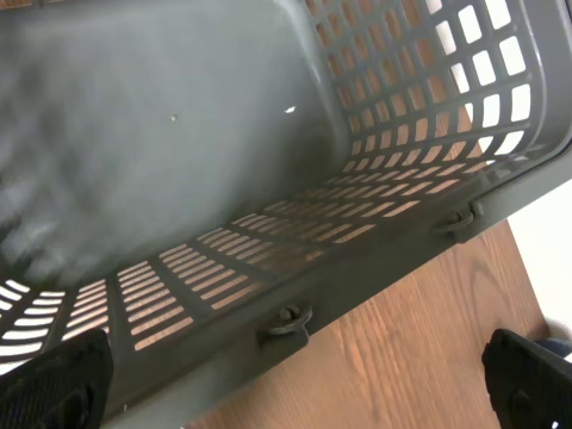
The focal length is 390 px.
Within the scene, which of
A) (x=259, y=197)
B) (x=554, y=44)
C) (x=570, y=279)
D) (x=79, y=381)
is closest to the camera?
(x=79, y=381)

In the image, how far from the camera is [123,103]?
0.382 metres

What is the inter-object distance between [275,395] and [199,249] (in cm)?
21.0

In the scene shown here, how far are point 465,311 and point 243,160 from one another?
39.4cm

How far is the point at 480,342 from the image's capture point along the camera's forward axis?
1.875ft

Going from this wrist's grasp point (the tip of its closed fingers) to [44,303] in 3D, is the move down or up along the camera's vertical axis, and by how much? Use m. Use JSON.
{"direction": "down", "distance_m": 0.038}

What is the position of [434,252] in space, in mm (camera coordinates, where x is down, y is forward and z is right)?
(18, 185, 72)

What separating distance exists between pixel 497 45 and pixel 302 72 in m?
0.241

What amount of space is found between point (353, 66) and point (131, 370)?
37.5 cm

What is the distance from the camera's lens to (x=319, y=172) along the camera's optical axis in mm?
463

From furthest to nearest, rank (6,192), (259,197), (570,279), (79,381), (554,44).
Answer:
(570,279) > (259,197) > (6,192) > (554,44) > (79,381)

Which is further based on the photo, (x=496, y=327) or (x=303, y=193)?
(x=496, y=327)

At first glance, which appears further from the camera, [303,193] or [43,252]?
[303,193]

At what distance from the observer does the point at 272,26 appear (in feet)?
1.468

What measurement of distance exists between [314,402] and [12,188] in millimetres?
386

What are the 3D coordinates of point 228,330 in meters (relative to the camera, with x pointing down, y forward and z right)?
(0.044, 0.148, -0.022)

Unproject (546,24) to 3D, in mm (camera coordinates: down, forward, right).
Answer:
(-114, 225, 156)

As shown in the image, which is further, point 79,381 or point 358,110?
point 358,110

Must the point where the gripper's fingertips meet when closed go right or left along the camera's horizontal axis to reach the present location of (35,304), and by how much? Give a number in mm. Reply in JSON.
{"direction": "left", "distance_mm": 197}

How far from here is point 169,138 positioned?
0.398m

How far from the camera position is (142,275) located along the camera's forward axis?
0.319 metres

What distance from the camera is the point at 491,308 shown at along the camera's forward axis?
585 millimetres

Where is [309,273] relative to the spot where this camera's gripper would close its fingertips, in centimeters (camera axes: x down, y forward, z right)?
(-0.8, 7.7, 0.9)

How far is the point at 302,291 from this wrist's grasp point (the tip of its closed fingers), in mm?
63

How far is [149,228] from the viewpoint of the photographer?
38.7 cm

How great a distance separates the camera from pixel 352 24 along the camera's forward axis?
1.301 ft

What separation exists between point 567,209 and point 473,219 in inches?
16.79
